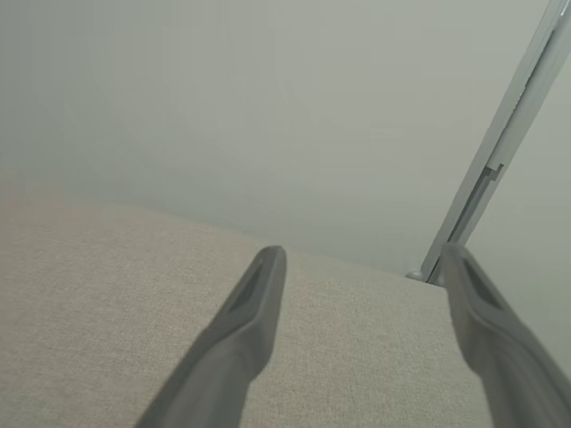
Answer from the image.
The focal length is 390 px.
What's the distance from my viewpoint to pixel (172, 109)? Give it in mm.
660

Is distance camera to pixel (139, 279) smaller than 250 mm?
no

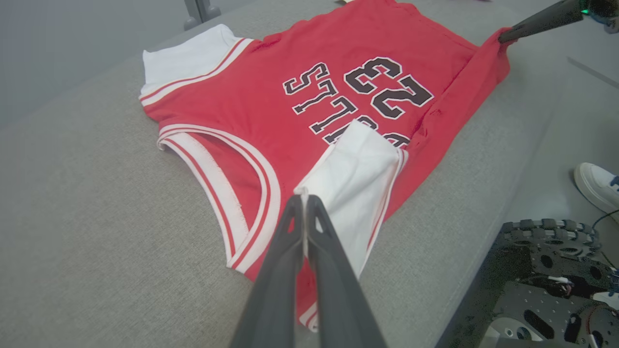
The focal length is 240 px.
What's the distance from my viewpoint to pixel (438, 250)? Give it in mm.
217

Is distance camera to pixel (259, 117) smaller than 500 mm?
yes

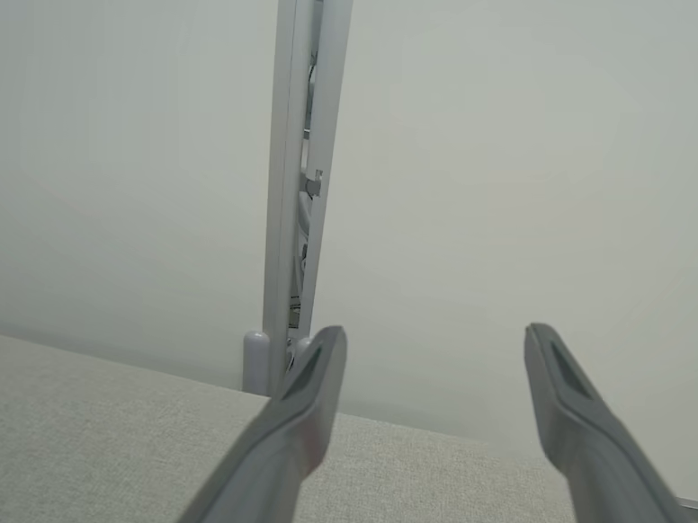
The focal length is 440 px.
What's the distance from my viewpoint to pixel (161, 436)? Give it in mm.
343

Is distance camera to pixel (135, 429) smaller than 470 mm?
yes

